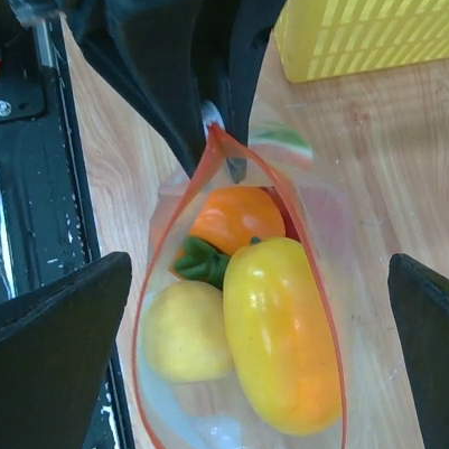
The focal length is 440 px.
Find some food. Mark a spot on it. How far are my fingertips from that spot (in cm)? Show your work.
Where the fingertips would meet: at (257, 265), depth: about 14.9 cm
Food: at (281, 344), depth: about 21.6 cm
Ahead = object depth - fingertip depth = 21.6 - 14.9 = 6.7 cm
Right of the fingertips: about 0.9 cm
Down from the fingertips: about 4.8 cm
Distance = sqrt(ahead^2 + right^2 + down^2) = sqrt(6.7^2 + 0.9^2 + 4.8^2) = 8.3 cm
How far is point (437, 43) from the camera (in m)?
0.410
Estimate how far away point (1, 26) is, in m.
0.387
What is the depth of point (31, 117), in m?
0.406
